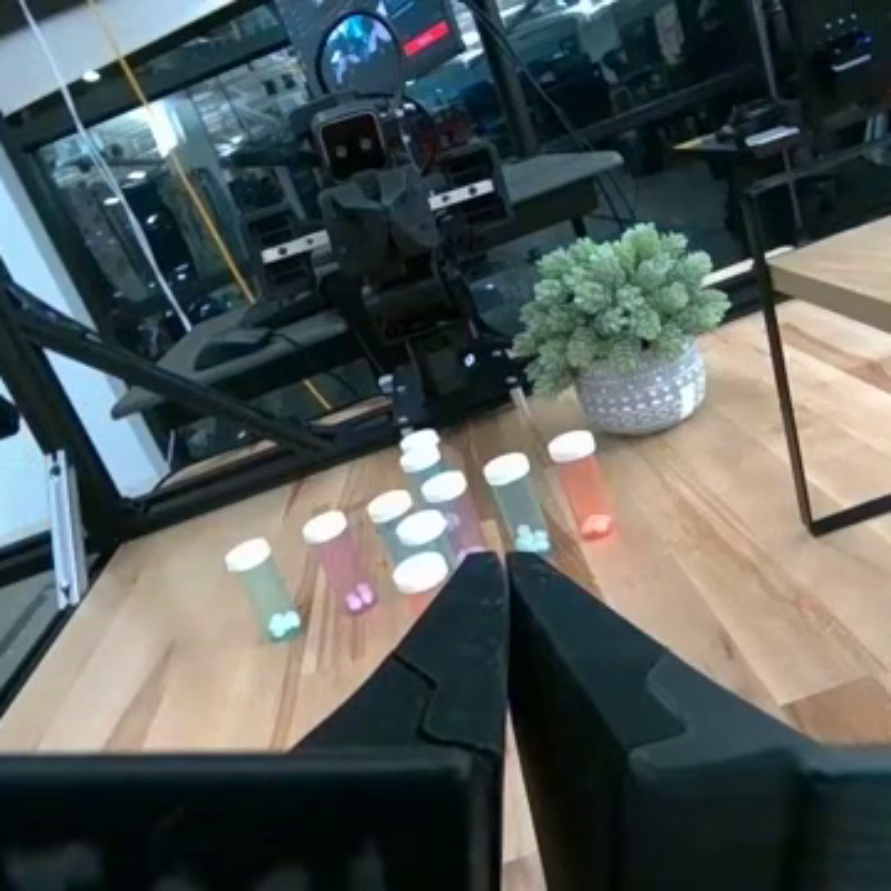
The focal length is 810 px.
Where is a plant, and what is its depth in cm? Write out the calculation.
Pixel: (622, 308)
Edge pixels: (518, 337), (712, 268)
Size in pixels = √((712 - 518)² + (337 - 268)²) = 206 px
True size ≈ 14.0 cm
Distance from the camera = focal length · true size / size in pixels = 810 · 14.0 / 206 = 55.0 cm
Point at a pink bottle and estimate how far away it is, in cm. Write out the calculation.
Pixel: (330, 535)
Edge pixels: (319, 515), (365, 608)
Size in pixels = √((365 - 319)² + (608 - 515)²) = 104 px
True size ≈ 6.6 cm
Distance from the camera = focal length · true size / size in pixels = 810 · 6.6 / 104 = 51.4 cm
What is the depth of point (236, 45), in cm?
318.0
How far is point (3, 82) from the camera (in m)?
3.139
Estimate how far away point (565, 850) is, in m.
0.076
